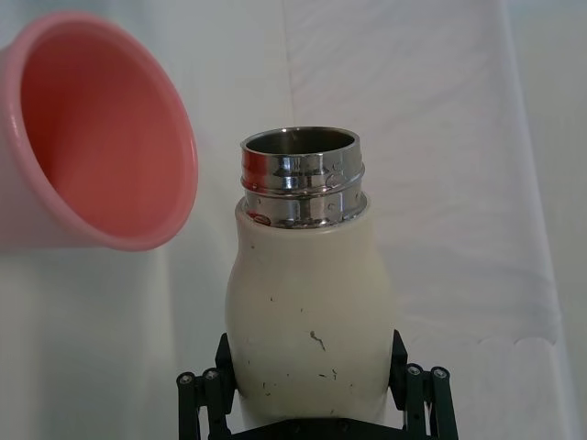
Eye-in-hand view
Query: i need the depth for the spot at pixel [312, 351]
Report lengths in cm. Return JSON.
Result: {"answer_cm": 12.4}
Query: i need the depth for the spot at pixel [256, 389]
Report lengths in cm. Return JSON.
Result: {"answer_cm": 13.9}
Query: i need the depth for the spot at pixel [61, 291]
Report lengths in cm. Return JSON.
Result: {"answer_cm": 16.5}
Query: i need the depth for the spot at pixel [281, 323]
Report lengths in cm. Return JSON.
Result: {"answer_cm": 12.4}
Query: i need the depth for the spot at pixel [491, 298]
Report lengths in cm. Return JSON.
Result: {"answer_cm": 43.1}
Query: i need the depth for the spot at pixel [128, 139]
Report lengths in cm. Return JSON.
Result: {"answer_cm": 13.4}
